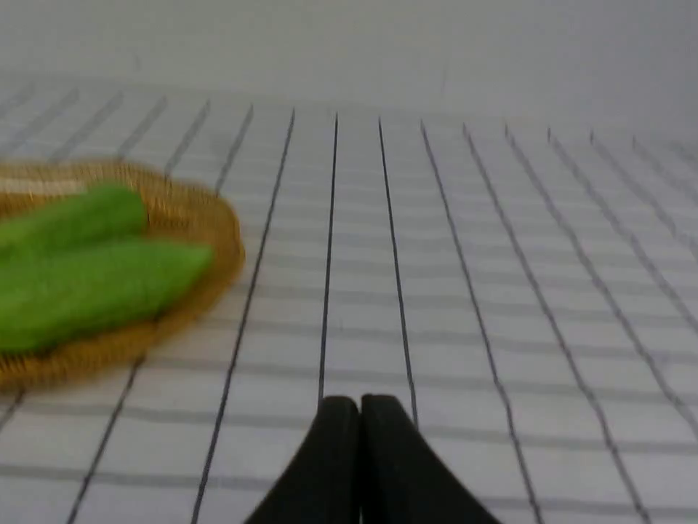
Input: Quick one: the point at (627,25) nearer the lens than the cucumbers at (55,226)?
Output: nope
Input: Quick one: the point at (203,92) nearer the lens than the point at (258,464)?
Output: nope
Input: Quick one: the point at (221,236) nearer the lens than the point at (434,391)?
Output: nope
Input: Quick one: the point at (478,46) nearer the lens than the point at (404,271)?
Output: nope
